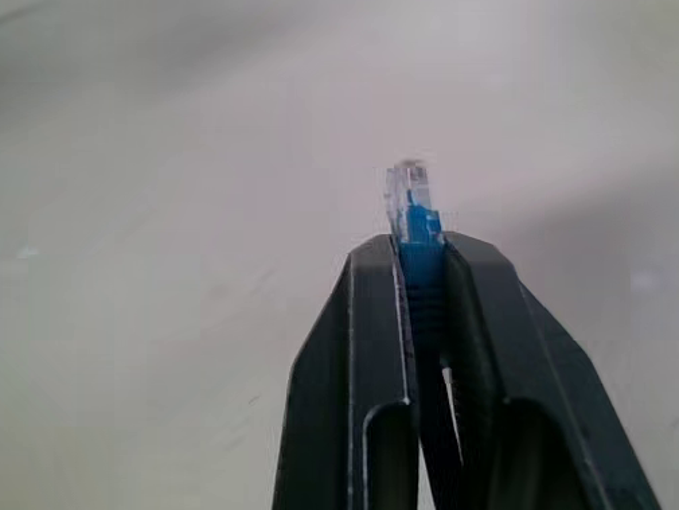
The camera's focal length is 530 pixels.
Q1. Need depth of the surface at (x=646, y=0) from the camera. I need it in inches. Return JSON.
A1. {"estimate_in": 7.7}

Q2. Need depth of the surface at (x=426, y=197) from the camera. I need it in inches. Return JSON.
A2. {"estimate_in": 3.7}

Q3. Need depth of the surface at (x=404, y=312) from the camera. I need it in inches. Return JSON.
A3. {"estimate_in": 2.8}

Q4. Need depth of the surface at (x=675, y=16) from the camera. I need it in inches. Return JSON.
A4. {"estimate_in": 7.4}

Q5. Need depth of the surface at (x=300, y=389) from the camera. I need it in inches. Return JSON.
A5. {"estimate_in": 2.6}

